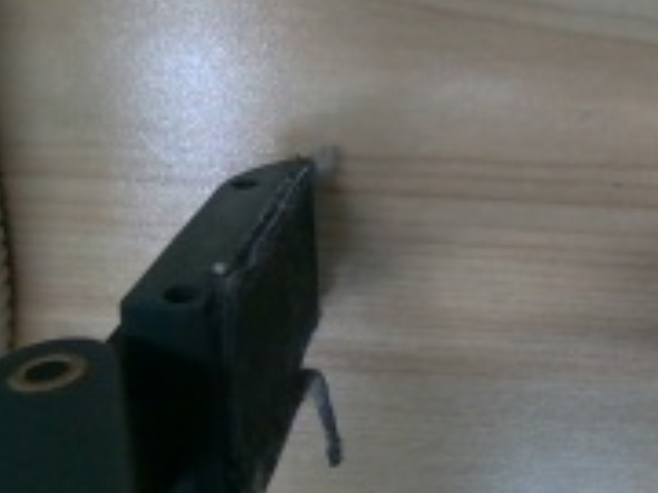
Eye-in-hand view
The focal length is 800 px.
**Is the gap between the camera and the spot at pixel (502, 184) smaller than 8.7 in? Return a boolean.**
True

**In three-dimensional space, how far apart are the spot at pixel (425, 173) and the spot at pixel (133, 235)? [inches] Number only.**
1.6

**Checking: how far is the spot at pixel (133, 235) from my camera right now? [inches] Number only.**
4.3

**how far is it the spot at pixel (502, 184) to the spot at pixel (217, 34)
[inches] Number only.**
1.5

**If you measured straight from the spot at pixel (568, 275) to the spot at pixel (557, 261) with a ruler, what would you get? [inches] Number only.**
0.1

